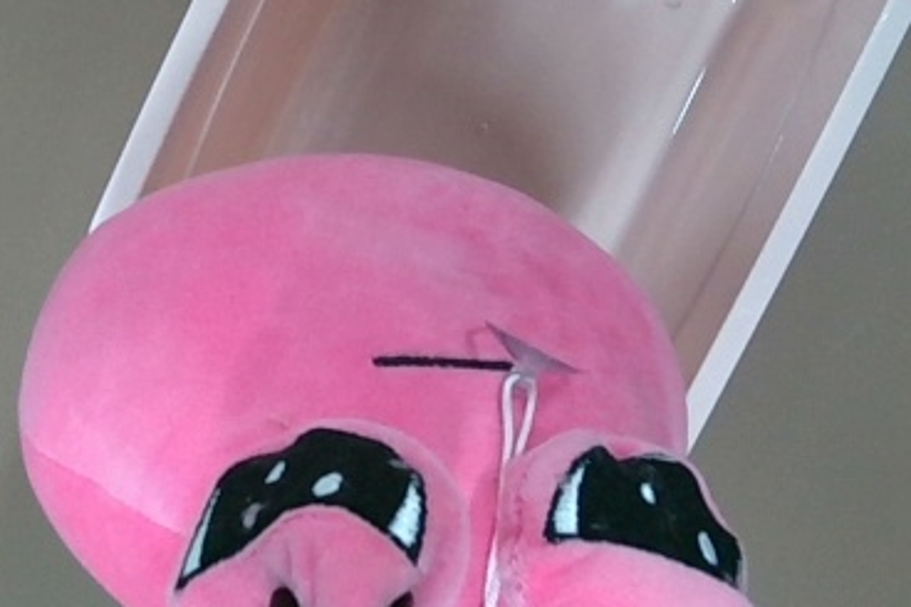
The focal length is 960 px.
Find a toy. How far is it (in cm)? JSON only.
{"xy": [352, 382], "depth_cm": 19.7}
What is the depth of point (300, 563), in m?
0.158
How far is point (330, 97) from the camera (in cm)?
48.7
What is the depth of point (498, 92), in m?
0.487
